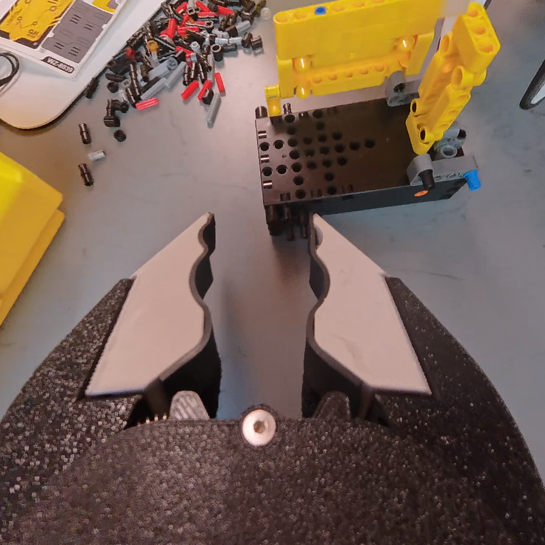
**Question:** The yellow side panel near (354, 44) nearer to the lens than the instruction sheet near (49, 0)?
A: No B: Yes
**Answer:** B: Yes

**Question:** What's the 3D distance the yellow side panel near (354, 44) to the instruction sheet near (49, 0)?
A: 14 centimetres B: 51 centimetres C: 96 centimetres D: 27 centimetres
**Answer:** D: 27 centimetres

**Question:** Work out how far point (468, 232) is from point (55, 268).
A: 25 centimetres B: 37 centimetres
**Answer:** A: 25 centimetres

